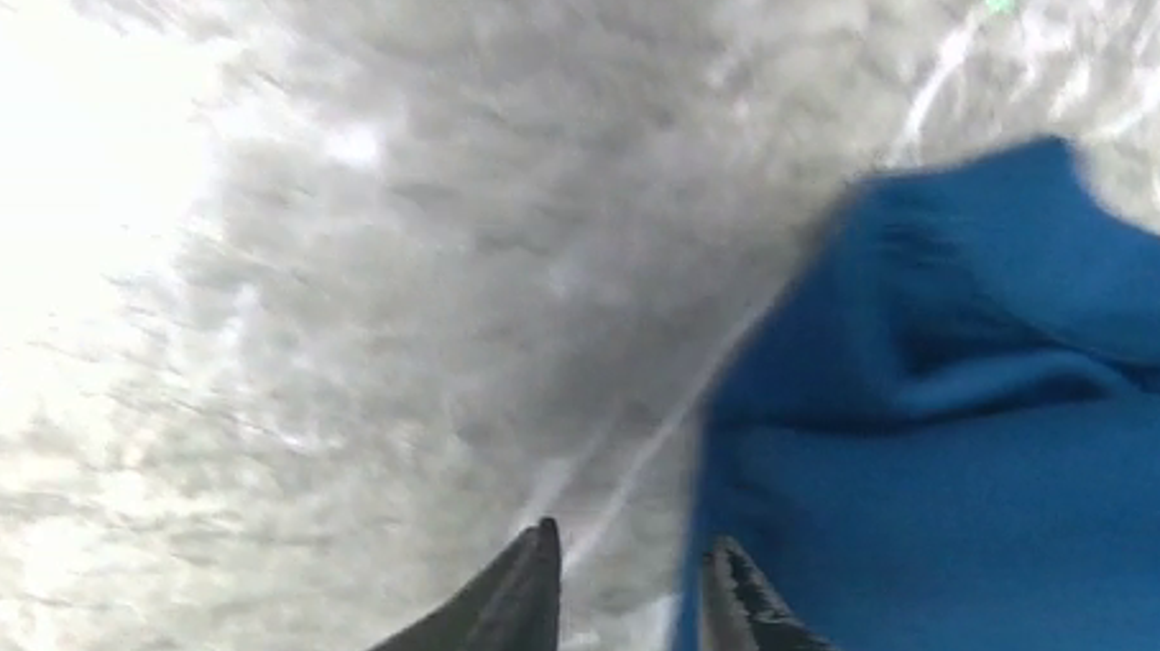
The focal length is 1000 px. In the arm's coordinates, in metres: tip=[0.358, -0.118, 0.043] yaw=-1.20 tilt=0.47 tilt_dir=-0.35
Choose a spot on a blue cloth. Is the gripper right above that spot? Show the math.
Blue cloth: at (1084, 478)
Going straight down, the gripper lands at: (578, 446)
Offset right in the image ≈ 0.088 m
Offset up in the image ≈ -0.008 m
Image right, in the arm's axes = (cos(yaw), sin(yaw)) = (cos(-1.20), sin(-1.20)) = (0.362, -0.932)
Image up, in the arm's axes = (-sin(yaw), cos(yaw)) = (0.932, 0.362)
Move = offset right × image right + offset up × image up = 0.088 × (0.362, -0.932) + (-0.008) × (0.932, 0.362) = (0.024, -0.085) m
New position = tip + move = (0.358, -0.118) + (0.024, -0.085) = (0.382, -0.203) m
Length of the move = √(0.024² + (-0.085)²) = 0.088 m
Lined up (within 0.02 m)? 0.088 ≥ 0.02, so no
